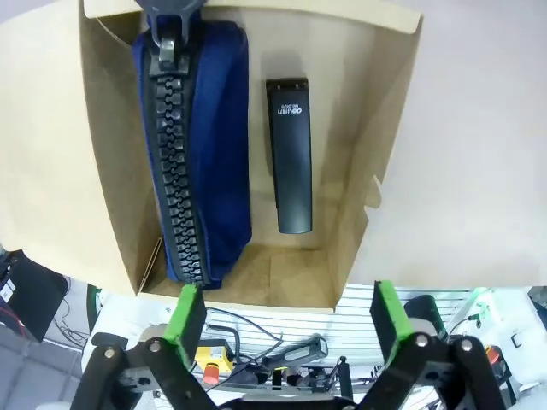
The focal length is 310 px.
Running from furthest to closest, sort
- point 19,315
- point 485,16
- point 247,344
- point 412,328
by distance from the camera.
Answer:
point 19,315 > point 247,344 > point 485,16 > point 412,328

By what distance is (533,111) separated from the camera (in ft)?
0.743

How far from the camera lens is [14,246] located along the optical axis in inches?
10.41

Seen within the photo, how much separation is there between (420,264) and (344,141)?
0.195 m

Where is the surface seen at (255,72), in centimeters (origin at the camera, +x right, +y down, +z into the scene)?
(-1.5, -10.9, 22.5)

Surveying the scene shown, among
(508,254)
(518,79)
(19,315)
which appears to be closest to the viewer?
(518,79)

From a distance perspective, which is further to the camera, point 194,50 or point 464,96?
point 464,96

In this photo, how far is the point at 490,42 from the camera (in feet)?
0.642

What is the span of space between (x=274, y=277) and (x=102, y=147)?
194 millimetres

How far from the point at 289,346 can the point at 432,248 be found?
0.500 metres

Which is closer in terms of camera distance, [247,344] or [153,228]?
[153,228]

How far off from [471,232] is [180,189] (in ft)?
1.071

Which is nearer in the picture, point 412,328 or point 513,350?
point 412,328

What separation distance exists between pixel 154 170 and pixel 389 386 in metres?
0.162

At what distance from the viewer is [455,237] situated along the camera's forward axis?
32.2cm

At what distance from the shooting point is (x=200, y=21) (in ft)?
0.494

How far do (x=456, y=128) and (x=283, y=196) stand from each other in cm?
17.6

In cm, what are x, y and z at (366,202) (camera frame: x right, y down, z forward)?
(6.8, -0.7, 22.3)

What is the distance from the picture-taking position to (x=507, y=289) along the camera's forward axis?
56.3cm

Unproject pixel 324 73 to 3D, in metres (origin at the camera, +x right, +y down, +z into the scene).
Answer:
(0.039, -0.109, 0.225)

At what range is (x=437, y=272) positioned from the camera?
1.166 feet

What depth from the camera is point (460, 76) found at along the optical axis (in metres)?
0.218

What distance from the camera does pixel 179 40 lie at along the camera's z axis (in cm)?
13.8
